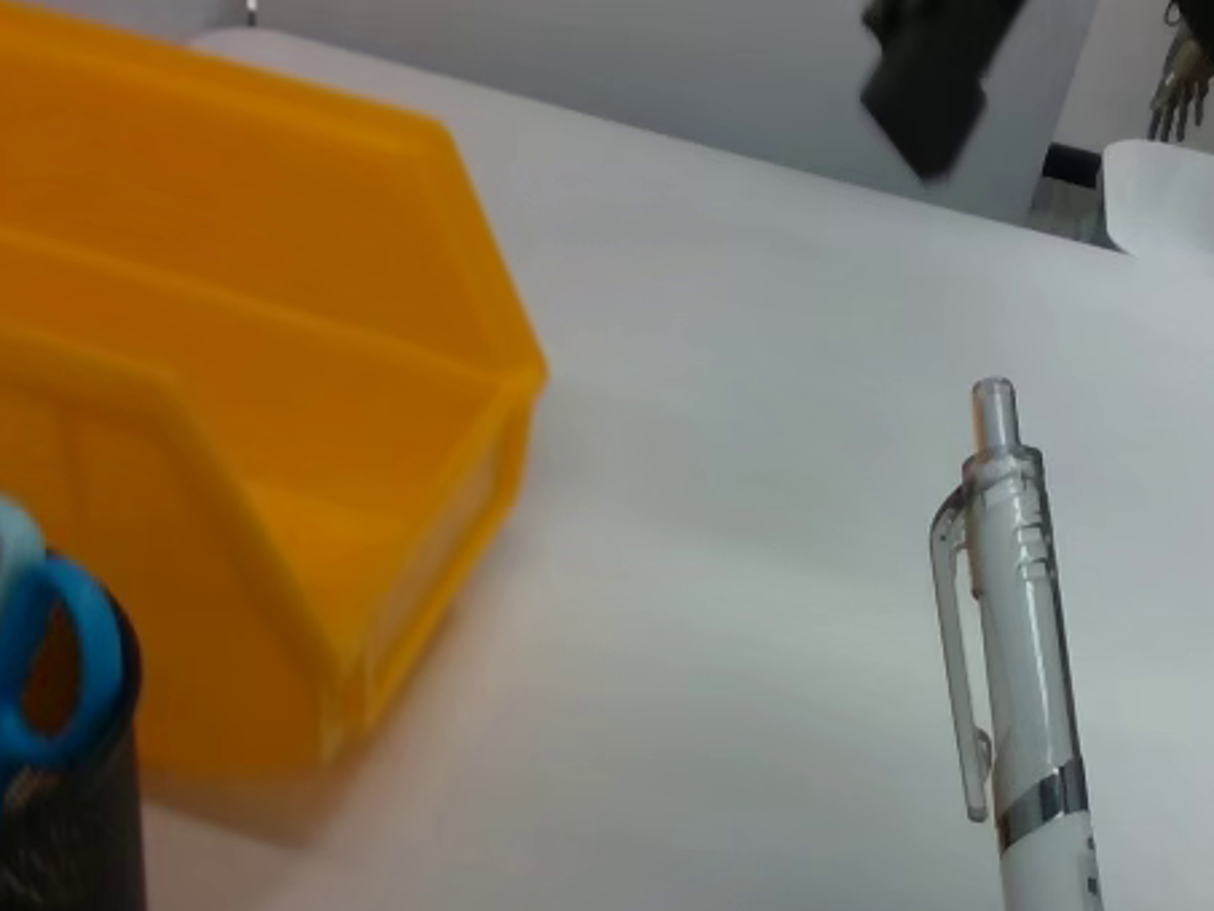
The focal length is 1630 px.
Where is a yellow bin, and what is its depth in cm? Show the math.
Location: (199, 306)
Edge pixels: (209, 60), (209, 773)
Size in the image = 773 − 60 = 713 px
Actual size ≈ 18.2 cm
Depth = focal length × actual size ÷ size in the image = 1630 × 18.2 ÷ 713 = 41.6 cm
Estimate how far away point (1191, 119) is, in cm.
231.1
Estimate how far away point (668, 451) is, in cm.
54.2
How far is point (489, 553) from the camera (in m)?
0.483
